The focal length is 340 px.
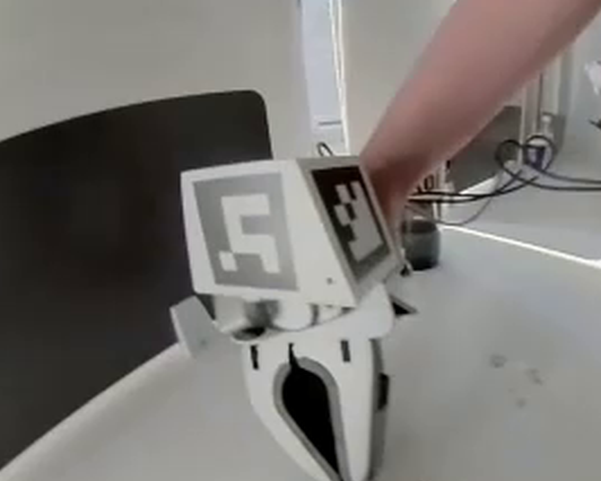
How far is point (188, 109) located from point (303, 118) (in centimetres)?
40.0

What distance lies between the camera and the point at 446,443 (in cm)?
20.1

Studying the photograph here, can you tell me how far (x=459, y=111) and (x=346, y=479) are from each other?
244mm

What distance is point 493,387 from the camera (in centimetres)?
23.8

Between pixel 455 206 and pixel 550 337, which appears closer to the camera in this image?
pixel 550 337

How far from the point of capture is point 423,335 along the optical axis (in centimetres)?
33.3

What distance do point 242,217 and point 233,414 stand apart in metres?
0.207

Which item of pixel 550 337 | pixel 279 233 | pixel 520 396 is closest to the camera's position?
pixel 279 233

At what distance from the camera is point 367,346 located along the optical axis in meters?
0.172

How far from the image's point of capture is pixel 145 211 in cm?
35.3

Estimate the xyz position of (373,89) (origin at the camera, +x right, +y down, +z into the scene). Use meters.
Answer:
(0.175, -0.414, 0.920)

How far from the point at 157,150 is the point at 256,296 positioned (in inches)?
9.68

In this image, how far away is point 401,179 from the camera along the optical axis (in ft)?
0.753

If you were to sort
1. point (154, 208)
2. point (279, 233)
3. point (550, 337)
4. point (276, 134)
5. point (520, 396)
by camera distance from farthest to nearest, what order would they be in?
point (276, 134)
point (154, 208)
point (550, 337)
point (520, 396)
point (279, 233)

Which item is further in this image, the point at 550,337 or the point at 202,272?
the point at 550,337

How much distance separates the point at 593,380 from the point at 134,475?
0.413 m

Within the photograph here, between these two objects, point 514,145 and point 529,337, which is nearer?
point 529,337

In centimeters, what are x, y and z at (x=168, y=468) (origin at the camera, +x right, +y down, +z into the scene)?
(-12.0, 17.3, 24.8)

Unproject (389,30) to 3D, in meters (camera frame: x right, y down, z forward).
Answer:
(0.209, -0.607, 0.929)

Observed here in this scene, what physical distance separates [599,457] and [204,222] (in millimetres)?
296

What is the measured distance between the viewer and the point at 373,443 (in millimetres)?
171

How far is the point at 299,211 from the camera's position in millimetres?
147

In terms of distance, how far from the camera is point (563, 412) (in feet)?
0.621
